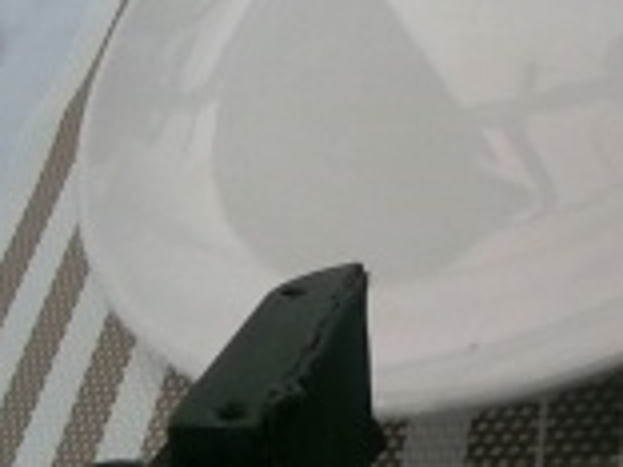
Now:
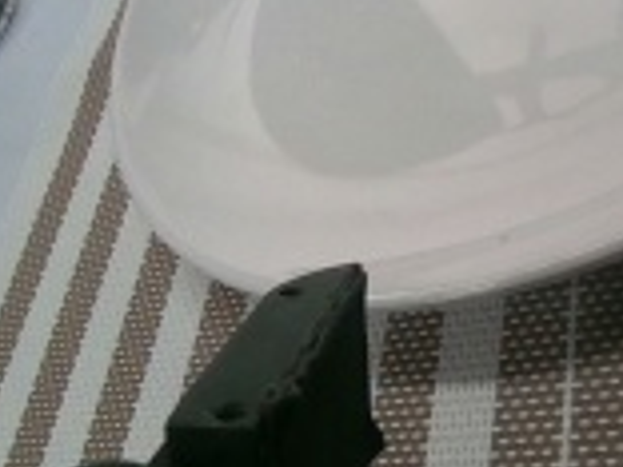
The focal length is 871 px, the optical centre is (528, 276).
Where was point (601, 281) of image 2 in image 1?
[573, 403]
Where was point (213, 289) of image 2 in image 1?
[168, 372]
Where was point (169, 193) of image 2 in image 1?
[131, 266]
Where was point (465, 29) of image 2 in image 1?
[446, 110]
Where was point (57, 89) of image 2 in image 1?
[28, 137]
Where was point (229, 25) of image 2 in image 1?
[206, 86]
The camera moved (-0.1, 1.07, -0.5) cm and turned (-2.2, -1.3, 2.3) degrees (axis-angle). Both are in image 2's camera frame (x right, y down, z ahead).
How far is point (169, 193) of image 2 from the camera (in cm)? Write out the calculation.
Match in image 1: (131, 266)
Lens distortion: small
Corrected for the turn = (131, 266) rotated by (2.2, 1.3, -2.3) degrees = (154, 248)
Disparity in y = 248 - 193 = 55 px
Pixels from centre = 248 - 276 = -28 px
Depth = (focal length * move down - pixels from centre * move ahead) / disparity = (871 * 1.07 - (-28) * (-0.5)) / 55 = (931.97 - 14) / 55 = 917.97 / 55 = 16.7 cm
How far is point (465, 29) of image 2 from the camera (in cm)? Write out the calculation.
Match in image 1: (446, 110)
Lens distortion: small
Corrected for the turn = (446, 110) rotated by (2.2, 1.3, -2.3) degrees = (458, 79)
Disparity in y = 79 - 29 = 50 px
Pixels from centre = 79 - 276 = -197 px
Depth = (focal length * move down - pixels from centre * move ahead) / disparity = (871 * 1.07 - (-197) * (-0.5)) / 50 = (931.97 - 98.5) / 50 = 833.47 / 50 = 16.7 cm
